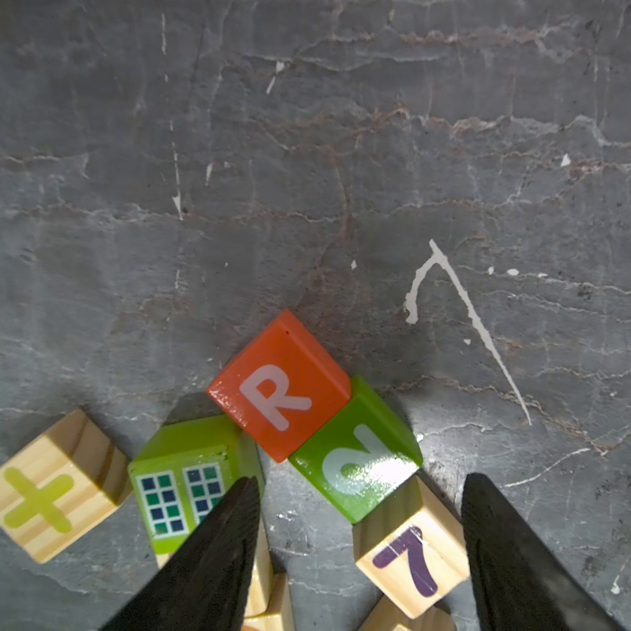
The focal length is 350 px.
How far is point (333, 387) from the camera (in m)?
0.099
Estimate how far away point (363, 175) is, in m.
0.104
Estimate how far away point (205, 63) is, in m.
0.096
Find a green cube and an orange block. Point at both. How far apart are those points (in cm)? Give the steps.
Green cube: at (199, 454), depth ≈ 9.6 cm
Orange block: at (283, 386), depth ≈ 9.8 cm
Gap across the image ≈ 2.8 cm
Depth gap = 9.8 - 9.6 = 0.2 cm
Straight-line distance = sqrt(gap across the image^2 + depth gap^2) = sqrt(2.8^2 + 0.2^2) = 2.8 cm
